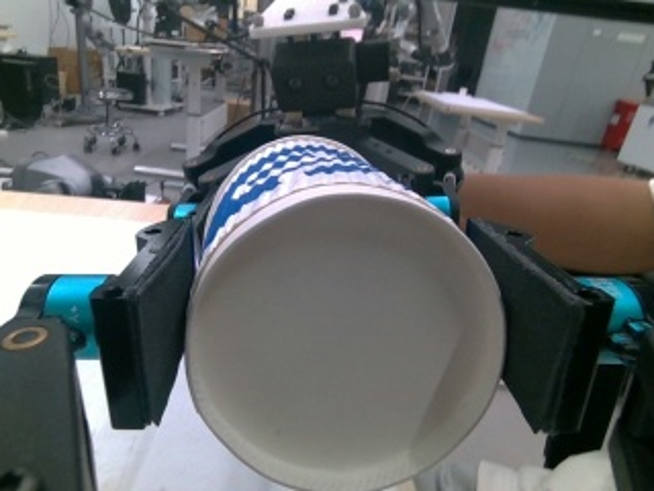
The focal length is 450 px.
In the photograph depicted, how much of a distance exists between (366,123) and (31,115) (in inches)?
161.68

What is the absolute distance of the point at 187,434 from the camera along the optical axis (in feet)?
0.798

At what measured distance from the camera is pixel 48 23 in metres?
3.962

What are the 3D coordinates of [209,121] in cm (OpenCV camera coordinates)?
(-75.3, -79.0, 277.4)

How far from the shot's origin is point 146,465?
221 millimetres

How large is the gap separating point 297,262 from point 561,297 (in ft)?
0.147

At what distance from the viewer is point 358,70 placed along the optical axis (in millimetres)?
219

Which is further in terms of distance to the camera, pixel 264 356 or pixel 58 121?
pixel 58 121

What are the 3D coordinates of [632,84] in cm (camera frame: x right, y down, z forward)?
(311.3, -164.6, 479.9)

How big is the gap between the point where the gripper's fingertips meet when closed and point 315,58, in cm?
13.2

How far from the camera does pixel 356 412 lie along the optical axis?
0.089 meters

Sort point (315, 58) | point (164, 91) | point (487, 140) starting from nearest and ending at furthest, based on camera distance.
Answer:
1. point (315, 58)
2. point (487, 140)
3. point (164, 91)

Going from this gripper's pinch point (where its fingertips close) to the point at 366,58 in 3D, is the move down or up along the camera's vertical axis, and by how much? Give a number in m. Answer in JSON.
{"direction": "up", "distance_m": 0.098}

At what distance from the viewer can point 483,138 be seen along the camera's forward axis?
138.45 inches

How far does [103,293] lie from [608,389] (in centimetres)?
8.7

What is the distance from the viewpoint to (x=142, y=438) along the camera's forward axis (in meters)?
0.235

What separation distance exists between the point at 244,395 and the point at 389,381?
2.8 centimetres

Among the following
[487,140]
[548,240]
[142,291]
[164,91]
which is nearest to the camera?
[142,291]

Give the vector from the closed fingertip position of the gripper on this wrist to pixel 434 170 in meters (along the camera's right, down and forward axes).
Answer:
(0.045, -0.039, 0.079)

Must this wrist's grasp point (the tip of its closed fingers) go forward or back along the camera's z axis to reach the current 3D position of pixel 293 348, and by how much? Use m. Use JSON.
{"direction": "back", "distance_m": 0.029}

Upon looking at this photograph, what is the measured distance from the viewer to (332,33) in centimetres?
20.7

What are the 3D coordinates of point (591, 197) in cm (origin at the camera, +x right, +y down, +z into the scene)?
(20.4, -3.7, 36.1)

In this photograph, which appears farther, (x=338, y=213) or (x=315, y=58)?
(x=315, y=58)

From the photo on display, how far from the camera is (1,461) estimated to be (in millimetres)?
44

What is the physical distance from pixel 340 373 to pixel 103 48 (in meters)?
4.721

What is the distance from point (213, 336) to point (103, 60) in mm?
4746

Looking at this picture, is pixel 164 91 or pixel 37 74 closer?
pixel 37 74
